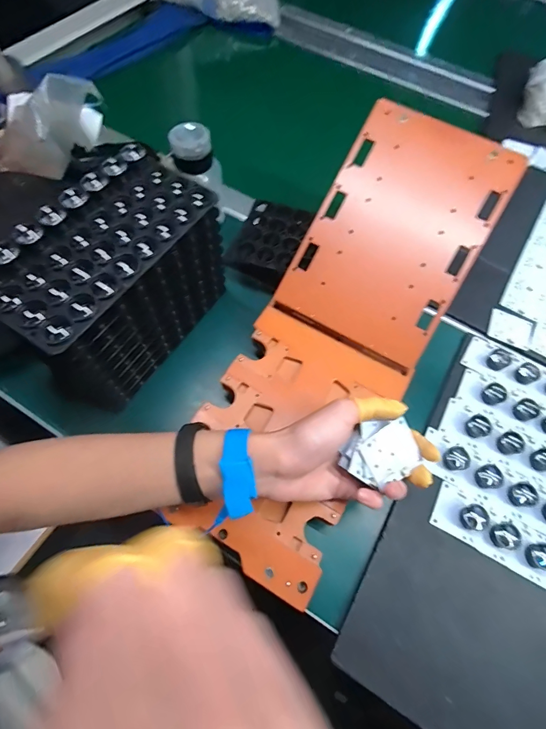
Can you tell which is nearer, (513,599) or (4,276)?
(4,276)

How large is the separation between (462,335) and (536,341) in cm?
8.8

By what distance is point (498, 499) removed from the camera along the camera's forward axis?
35.1 cm

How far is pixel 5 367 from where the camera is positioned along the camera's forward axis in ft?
1.246

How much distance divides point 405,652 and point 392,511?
0.357ft

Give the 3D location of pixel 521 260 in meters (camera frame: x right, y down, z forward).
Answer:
(0.333, -0.140, 0.486)

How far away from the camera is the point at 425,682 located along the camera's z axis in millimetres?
294

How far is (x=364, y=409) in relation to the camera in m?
0.284

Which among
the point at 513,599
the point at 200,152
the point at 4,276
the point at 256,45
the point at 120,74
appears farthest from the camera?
the point at 256,45

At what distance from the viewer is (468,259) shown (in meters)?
0.356

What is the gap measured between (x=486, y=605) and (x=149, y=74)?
3.073 ft

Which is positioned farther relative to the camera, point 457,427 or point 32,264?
point 457,427

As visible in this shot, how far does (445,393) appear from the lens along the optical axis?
40.0 centimetres

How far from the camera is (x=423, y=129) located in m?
0.366

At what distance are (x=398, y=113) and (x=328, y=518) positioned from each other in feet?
1.322

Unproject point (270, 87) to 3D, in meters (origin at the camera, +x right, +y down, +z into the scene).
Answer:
(-0.005, -0.586, 0.768)

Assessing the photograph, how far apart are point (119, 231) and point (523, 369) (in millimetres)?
431

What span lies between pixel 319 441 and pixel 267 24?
32.91 inches

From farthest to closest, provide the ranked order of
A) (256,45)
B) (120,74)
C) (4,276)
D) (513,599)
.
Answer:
(256,45)
(120,74)
(513,599)
(4,276)

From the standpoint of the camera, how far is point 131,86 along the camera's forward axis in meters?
0.667

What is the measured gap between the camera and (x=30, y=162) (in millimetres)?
477

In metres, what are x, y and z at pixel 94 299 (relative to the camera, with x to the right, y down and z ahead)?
(-0.134, -0.049, 0.273)

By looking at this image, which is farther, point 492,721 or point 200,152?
point 200,152
